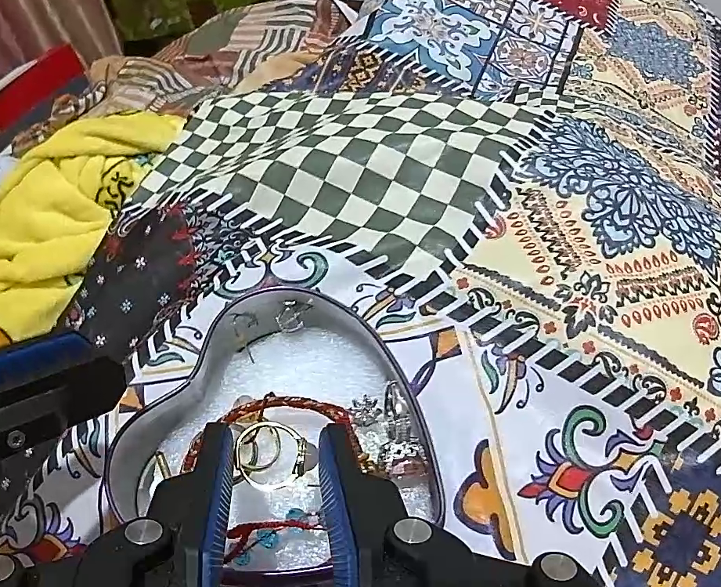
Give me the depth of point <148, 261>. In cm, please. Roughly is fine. Point <148, 261> sits about 23 cm away.
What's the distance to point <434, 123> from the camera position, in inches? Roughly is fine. Approximately 10 in.
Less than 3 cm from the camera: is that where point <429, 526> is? nope
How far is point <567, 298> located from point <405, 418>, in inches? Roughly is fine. Estimated: 3 in.
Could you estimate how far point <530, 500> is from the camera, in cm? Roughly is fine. Point <530, 500> sits about 15 cm away.
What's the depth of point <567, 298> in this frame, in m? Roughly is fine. Maybe 0.18 m.
